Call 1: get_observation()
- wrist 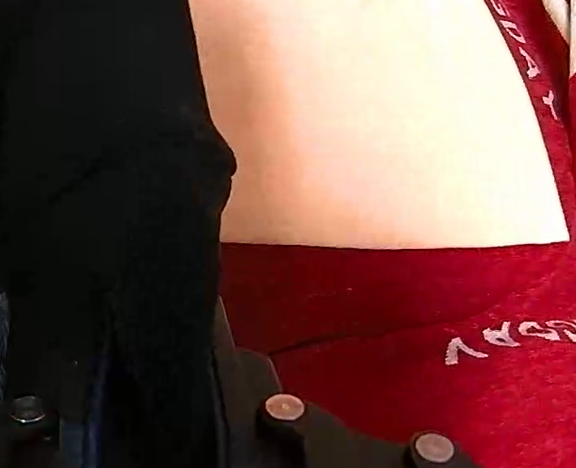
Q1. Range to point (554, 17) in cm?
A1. About 36.5 cm.

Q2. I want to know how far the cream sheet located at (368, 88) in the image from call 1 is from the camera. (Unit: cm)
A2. About 30.7 cm.

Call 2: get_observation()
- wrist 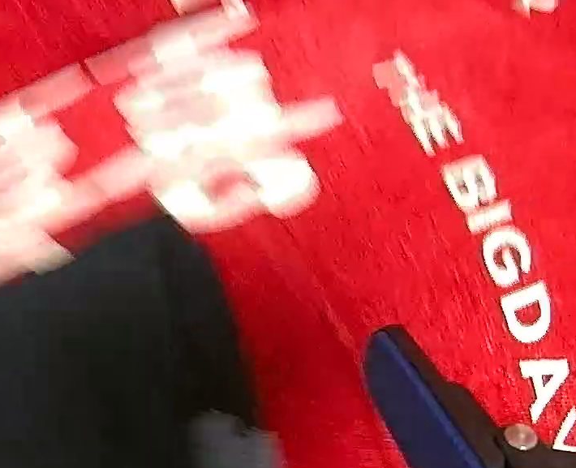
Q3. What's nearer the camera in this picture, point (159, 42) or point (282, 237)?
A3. Point (282, 237).

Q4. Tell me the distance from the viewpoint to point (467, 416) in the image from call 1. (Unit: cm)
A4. About 25.5 cm.

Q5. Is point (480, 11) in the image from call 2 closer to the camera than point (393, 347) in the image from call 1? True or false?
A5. False.

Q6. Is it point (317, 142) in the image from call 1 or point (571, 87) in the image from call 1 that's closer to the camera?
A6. Point (317, 142) in the image from call 1.

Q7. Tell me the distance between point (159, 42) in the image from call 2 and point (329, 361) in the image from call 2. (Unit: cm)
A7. About 39.2 cm.

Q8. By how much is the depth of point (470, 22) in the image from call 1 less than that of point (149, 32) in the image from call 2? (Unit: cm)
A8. 13.0 cm.

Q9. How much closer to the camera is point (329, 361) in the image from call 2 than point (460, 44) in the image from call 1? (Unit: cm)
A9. 6.6 cm.

